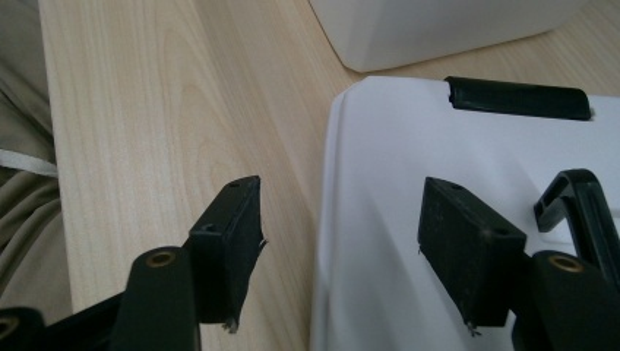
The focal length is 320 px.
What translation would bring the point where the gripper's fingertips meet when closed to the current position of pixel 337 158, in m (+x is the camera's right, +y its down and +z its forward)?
(0.003, -0.014, 0.026)

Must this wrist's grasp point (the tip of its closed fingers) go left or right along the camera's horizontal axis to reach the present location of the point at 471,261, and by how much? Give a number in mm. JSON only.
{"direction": "right", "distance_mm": 28}

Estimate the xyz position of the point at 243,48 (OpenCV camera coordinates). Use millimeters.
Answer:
(-40, -76, 190)

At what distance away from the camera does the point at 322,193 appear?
13.9 cm

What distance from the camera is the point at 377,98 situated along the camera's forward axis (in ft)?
0.484

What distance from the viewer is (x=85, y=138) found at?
161 mm

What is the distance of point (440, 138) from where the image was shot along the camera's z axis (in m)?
0.140

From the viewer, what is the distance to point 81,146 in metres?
0.159

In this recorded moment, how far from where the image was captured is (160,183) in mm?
155

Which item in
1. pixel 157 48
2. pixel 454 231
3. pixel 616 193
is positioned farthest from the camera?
pixel 157 48

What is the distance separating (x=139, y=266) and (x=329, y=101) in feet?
0.456

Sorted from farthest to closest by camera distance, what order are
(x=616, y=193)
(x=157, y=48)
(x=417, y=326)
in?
(x=157, y=48)
(x=616, y=193)
(x=417, y=326)

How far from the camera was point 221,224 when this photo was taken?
7.1 cm

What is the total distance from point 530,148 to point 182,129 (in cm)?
16.8

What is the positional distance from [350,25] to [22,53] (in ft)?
0.963

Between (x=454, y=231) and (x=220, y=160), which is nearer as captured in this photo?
(x=454, y=231)

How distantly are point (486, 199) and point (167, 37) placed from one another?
0.192m

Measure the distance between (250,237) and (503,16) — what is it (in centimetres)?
18.6

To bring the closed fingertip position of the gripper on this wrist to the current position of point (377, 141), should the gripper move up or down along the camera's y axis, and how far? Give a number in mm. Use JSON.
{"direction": "up", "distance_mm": 21}

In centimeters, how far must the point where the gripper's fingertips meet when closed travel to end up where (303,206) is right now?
4.5

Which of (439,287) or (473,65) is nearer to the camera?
(439,287)

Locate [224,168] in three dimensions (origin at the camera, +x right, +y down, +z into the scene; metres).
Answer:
(-0.043, -0.003, 0.159)

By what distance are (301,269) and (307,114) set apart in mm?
82

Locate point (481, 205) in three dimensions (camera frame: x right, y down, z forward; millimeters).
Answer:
(43, 8, 79)

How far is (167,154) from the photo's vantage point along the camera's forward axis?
0.161 metres

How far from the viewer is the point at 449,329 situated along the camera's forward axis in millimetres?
111
